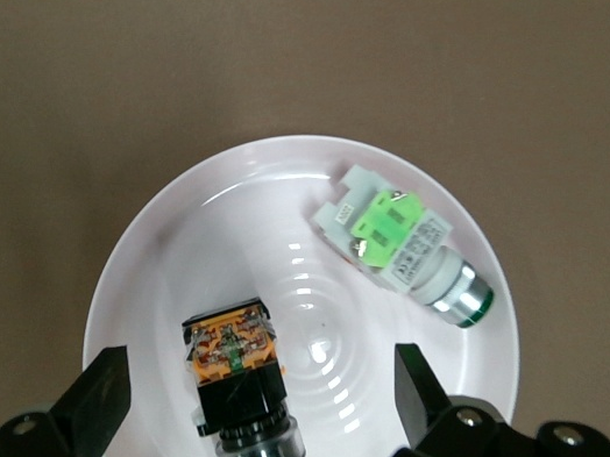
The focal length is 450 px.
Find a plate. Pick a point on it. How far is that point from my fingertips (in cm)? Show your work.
Where the fingertips would meet: at (261, 354), depth ≈ 16.4 cm
Plate: at (225, 237), depth ≈ 20.5 cm
Forward = object depth − fingertip depth = 20.5 − 16.4 = 4.1 cm
Right of the fingertips ≈ -1.9 cm
Down from the fingertips ≈ -3.8 cm
Total distance = √(forward² + right² + down²) = √(4.1² + (-1.9)² + (-3.8)²) = 5.9 cm
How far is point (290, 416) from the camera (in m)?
0.183
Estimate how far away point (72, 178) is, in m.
0.204
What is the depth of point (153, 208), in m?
0.192
